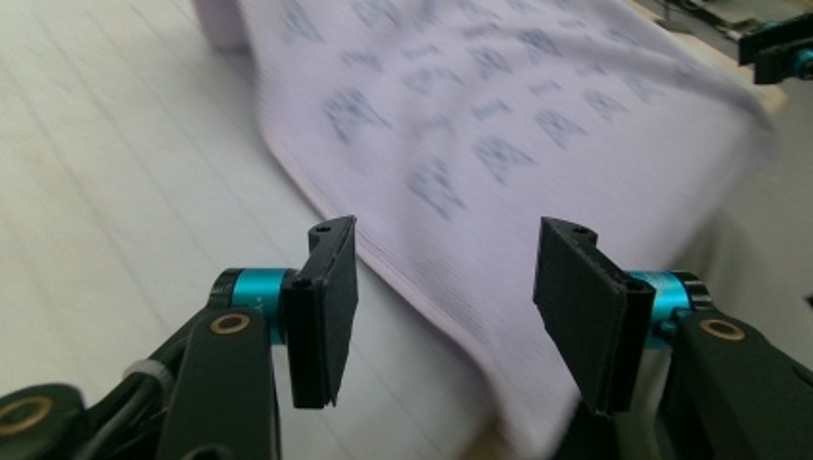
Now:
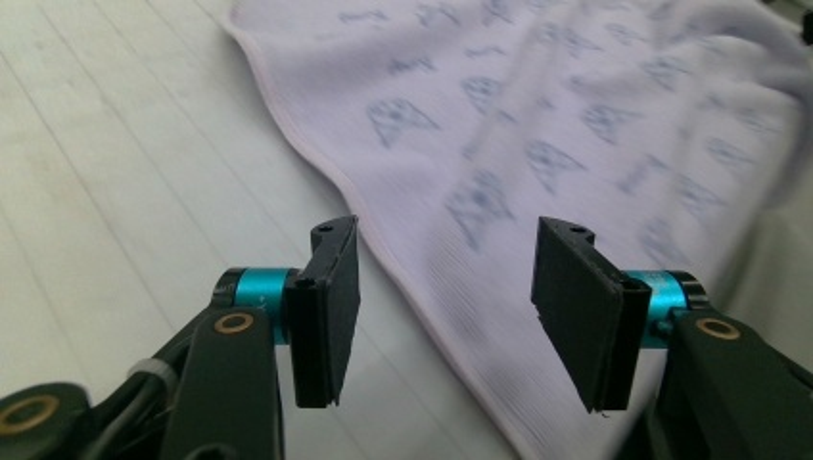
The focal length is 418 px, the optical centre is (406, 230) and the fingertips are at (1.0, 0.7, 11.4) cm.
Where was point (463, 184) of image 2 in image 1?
[418, 178]
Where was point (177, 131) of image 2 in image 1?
[163, 132]
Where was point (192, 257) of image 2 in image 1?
[175, 247]
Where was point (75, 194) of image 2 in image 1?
[66, 188]
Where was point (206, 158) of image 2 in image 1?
[189, 157]
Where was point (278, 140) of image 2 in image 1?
[257, 144]
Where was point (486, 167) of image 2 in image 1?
[438, 160]
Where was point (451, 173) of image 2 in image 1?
[406, 167]
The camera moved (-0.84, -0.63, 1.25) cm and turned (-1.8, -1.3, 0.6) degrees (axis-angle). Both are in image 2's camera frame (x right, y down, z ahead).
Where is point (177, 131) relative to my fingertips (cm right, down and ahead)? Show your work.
Same point in image 1: (163, 132)
Lens distortion: small
Without the rotation = (163, 132) rotated by (1.8, 1.3, -0.6) degrees = (173, 122)
Disparity in y = 122 − 131 = -9 px, too small to triangulate
Estimated depth ≈ 14.9 cm
Right of the camera ≈ -8.3 cm
Down from the camera ≈ -3.6 cm
Offset = (right, down, depth) − fingertips = (-8.3, -3.6, 14.9) − (1.0, 0.7, 11.4) = (-9.3, -4.3, 3.5) cm
Between the fingers? no
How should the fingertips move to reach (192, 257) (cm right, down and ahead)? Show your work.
Same point in image 1: (175, 247)
Lens distortion: small
Without the rotation = (175, 247) rotated by (1.8, 1.3, -0.6) degrees = (188, 236)
Disparity in y = 236 − 257 = -21 px
Pixels from centre = 236 − 230 = 6 px
Depth = (focal length × move down − pixels from centre × move ahead) ÷ disparity = (418 × (-0.63) − 6 × 1.25) ÷ (-21) = (-263.34 − 7.5) ÷ (-21) = -270.84 ÷ (-21) = 12.9 cm
Right of the camera = (x − centre x) × depth ÷ focal length = (192 − 406) × 12.9 ÷ 418 = -6.6 cm
Down from the camera = (y − centre y) × depth ÷ focal length = (257 − 230) × 12.9 ÷ 418 = 0.8 cm
Offset = (right, down, depth) − fingertips = (-6.6, 0.8, 12.9) − (1.0, 0.7, 11.4) = (-7.6, 0.1, 1.5) cm
Between the fingers? no
